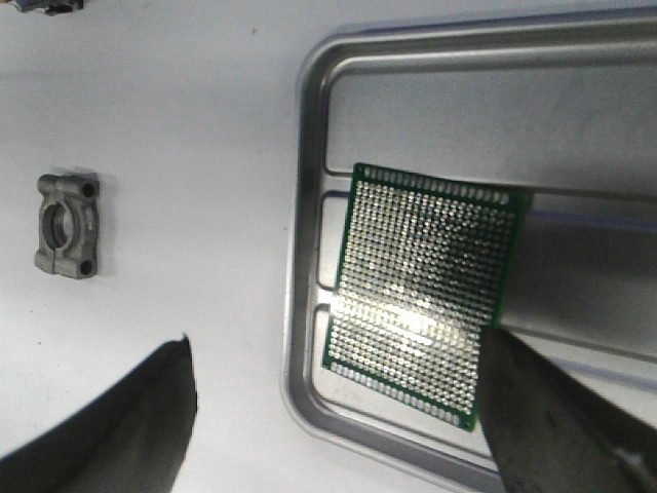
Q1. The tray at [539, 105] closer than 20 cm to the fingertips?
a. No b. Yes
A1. b.

